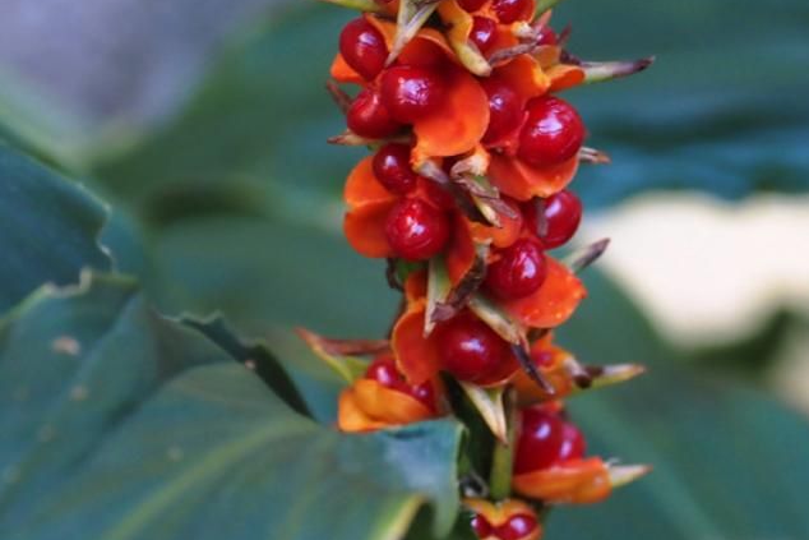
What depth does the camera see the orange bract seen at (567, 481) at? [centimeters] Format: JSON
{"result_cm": 26.6}
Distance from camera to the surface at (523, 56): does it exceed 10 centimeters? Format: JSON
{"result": true}
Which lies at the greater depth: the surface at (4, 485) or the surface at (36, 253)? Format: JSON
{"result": "surface at (36, 253)"}
